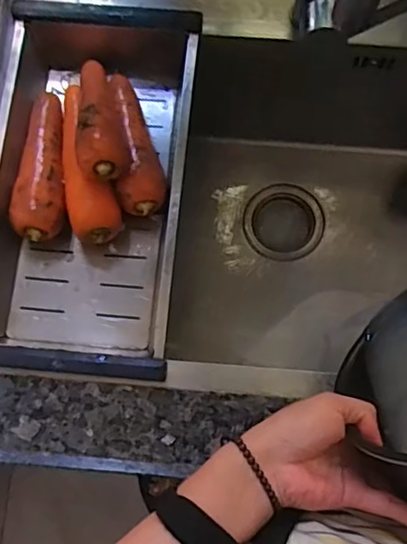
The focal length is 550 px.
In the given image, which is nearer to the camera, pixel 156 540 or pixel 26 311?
pixel 156 540

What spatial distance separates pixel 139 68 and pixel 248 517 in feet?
1.619

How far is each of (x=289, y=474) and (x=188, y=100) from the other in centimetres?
39.0

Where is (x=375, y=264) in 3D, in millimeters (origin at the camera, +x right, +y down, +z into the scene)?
(224, -9, 717)

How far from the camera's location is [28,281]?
58.3cm

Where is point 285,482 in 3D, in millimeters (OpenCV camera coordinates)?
(54, 137, 351)

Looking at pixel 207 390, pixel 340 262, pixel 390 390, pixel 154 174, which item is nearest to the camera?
pixel 390 390

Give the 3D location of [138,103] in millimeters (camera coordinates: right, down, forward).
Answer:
(-71, -184, 617)

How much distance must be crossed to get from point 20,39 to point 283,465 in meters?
0.505

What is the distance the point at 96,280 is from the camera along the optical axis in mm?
587

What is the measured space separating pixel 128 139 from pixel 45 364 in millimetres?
240

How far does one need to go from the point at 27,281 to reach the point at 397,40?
48.1cm

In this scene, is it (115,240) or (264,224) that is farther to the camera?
(264,224)

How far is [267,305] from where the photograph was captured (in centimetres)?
72.5

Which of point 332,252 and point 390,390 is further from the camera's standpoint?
point 332,252

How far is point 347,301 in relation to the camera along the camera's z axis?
0.716 m

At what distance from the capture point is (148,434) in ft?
1.609

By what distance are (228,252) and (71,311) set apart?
0.779 feet

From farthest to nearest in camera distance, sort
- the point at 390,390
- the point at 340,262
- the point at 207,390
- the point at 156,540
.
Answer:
the point at 340,262 > the point at 207,390 > the point at 390,390 > the point at 156,540

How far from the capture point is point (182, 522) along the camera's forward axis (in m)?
0.332

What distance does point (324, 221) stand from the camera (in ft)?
2.486

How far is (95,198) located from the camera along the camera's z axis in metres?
0.550

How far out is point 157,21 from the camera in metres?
0.585
